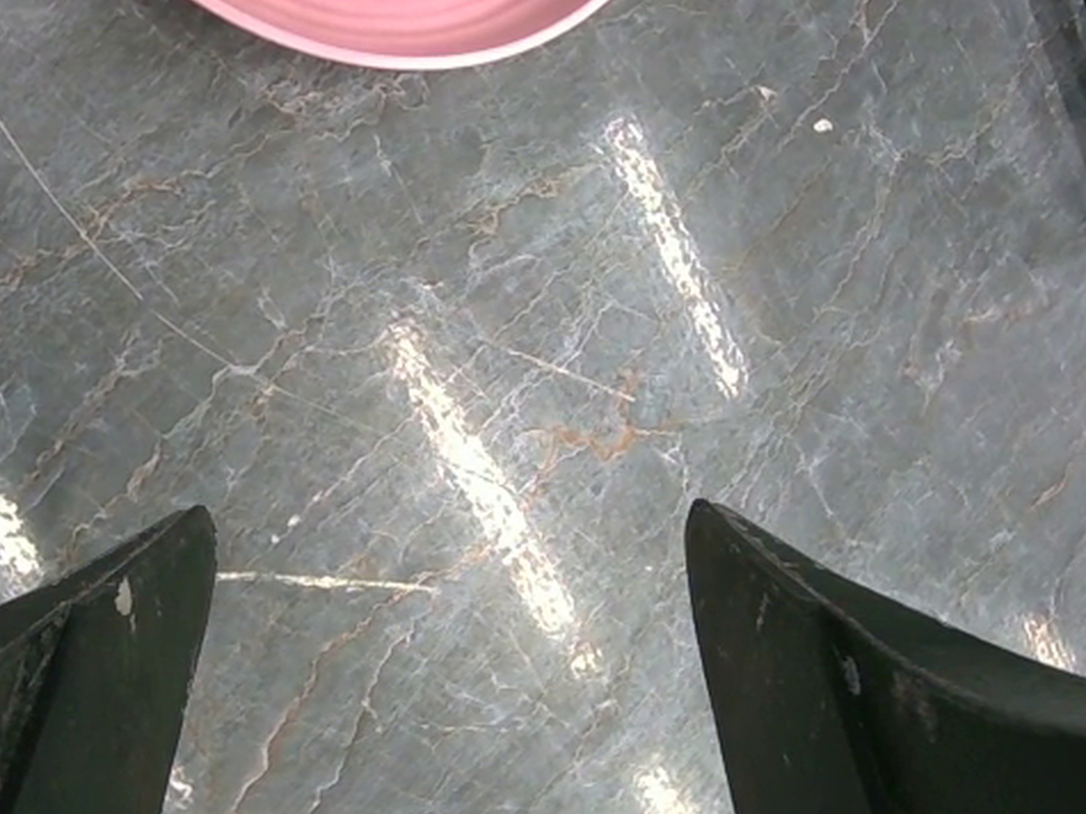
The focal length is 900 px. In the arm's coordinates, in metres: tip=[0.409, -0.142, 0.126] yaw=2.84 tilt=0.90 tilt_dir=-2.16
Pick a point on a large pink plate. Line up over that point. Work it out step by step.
Large pink plate: at (337, 14)
Going straight down, the gripper lands at: (319, 471)
Gap right in the image ≈ 0.001 m
Gap up in the image ≈ 0.120 m
Image right, in the arm's axes = (cos(yaw), sin(yaw)) = (cos(2.84), sin(2.84)) = (-0.955, 0.297)
Image up, in the arm's axes = (-sin(yaw), cos(yaw)) = (-0.297, -0.955)
Move = gap right × image right + gap up × image up = 0.001 × (-0.955, 0.297) + 0.120 × (-0.297, -0.955) = (-0.037, -0.114) m
Target = tip + move = (0.409, -0.142) + (-0.037, -0.114) = (0.372, -0.256) m
Length of the move = √((-0.037)² + (-0.114)²) = 0.120 m
Lined up to begin with (within 0.02 m)? 0.120 ≥ 0.02, so no
